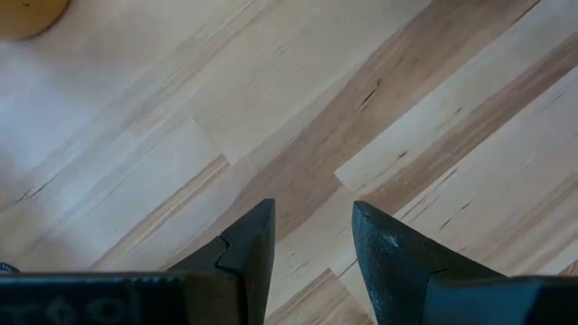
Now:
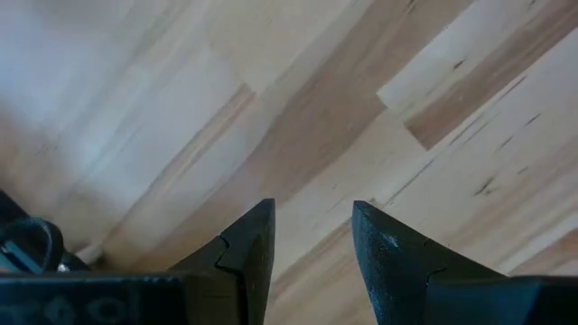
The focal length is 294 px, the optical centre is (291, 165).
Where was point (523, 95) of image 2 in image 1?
[456, 184]
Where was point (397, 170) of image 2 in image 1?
[351, 242]
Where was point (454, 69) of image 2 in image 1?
[399, 158]
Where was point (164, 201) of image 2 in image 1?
[132, 256]
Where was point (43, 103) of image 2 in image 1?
[37, 154]
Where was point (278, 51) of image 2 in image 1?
[253, 131]
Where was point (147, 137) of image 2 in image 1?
[127, 193]
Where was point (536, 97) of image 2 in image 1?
[467, 187]
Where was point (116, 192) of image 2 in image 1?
[87, 243]
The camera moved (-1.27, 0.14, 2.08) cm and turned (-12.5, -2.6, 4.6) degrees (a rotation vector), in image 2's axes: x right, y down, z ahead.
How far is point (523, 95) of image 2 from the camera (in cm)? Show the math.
In image 1: (456, 184)
Lens distortion: small
Corrected for the turn = (456, 184) rotated by (12.5, 2.6, -4.6) degrees = (475, 105)
Parallax in x = 475 - 523 = -48 px
Pixels from centre = 475 - 291 = 184 px
Depth = (focal length * move right - pixels from centre * move ahead) / parallax = (294 * (-1.27) - 184 * 2.08) / (-48) = (-373.38 - 382.72) / (-48) = -756.1 / (-48) = 15.8 cm
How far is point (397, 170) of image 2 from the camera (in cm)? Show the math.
In image 1: (351, 242)
Lens distortion: small
Corrected for the turn = (351, 242) rotated by (12.5, 2.6, -4.6) degrees = (366, 171)
Parallax in x = 366 - 397 = -31 px
Pixels from centre = 366 - 291 = 75 px
Depth = (focal length * move right - pixels from centre * move ahead) / parallax = (294 * (-1.27) - 75 * 2.08) / (-31) = (-373.38 - 156) / (-31) = -529.38 / (-31) = 17.1 cm
